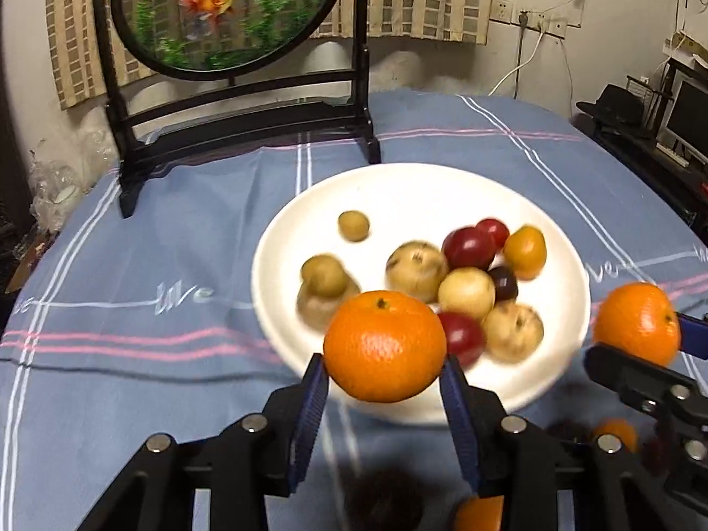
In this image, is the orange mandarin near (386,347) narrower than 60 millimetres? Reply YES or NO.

YES

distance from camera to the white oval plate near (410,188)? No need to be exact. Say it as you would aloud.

three hundred twenty-five millimetres

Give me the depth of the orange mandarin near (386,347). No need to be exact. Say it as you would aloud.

one hundred two millimetres

